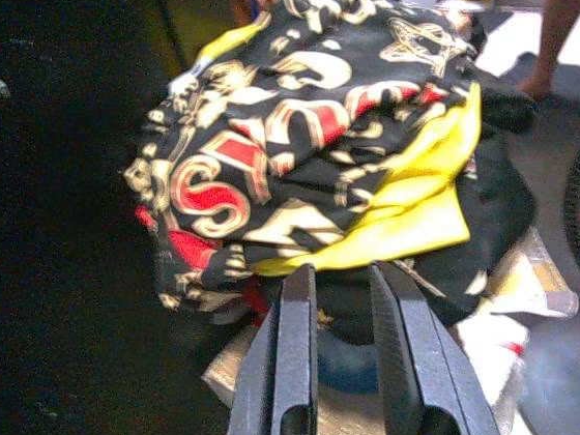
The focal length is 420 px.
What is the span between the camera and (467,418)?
0.063m

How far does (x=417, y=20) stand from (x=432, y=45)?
3.0cm

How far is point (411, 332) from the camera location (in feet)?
0.252

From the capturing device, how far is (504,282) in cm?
37.2

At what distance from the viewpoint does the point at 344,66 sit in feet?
1.062

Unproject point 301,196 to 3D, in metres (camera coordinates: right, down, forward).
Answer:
(0.008, -0.014, 0.288)

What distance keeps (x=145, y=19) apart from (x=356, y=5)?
0.231 m

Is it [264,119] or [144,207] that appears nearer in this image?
[264,119]

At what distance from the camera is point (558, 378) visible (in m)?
0.745

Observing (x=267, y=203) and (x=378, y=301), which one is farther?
(x=267, y=203)

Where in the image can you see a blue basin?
(348, 359)

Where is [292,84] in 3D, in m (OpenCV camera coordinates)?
(0.002, -0.101, 0.322)

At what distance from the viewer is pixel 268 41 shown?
1.156 ft

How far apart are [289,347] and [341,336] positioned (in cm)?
24.4

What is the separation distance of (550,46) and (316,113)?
1.330 metres

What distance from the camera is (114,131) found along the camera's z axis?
451 mm

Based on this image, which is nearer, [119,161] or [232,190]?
[232,190]

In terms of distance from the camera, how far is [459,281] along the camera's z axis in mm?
313
